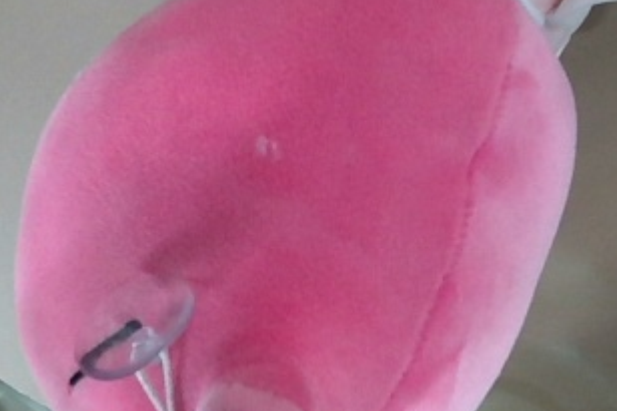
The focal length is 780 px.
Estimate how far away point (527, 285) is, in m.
0.186
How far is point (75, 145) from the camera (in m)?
0.171
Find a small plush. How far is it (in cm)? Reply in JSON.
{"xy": [299, 185], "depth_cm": 16.2}
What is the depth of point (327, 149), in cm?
16.6
